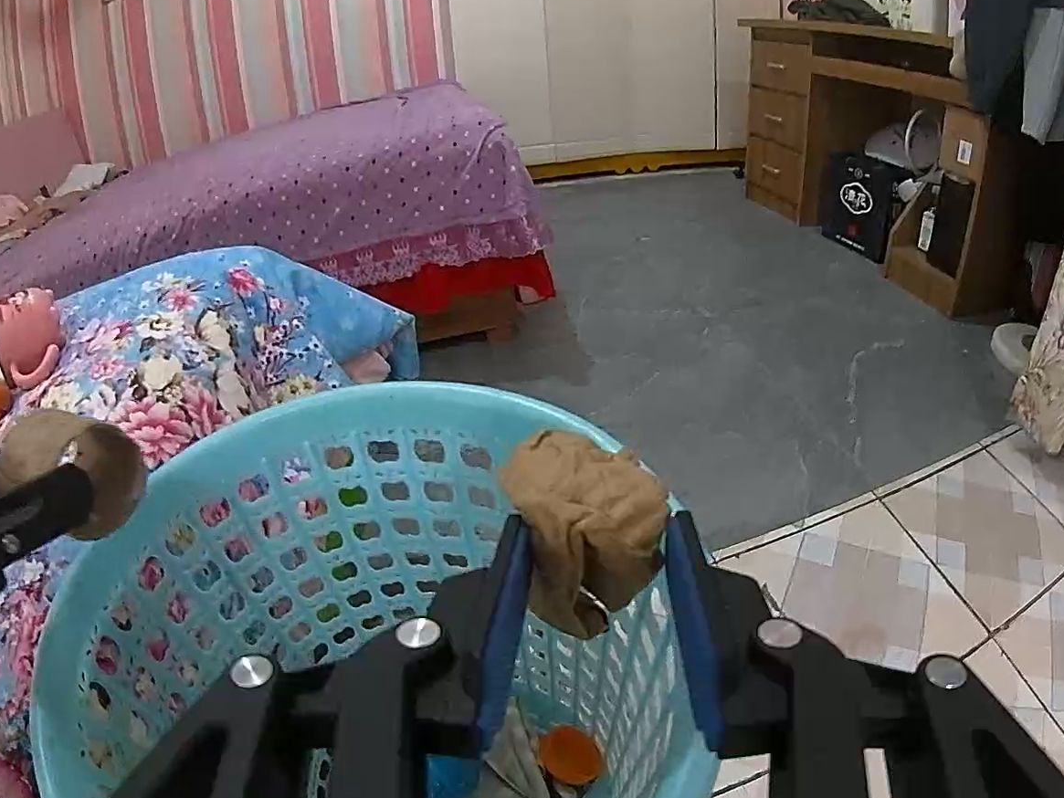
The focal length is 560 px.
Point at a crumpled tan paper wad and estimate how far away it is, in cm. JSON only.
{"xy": [587, 522], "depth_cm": 11.7}
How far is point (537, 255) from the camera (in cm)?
107.8
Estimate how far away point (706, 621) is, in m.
0.080
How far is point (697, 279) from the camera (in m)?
1.510
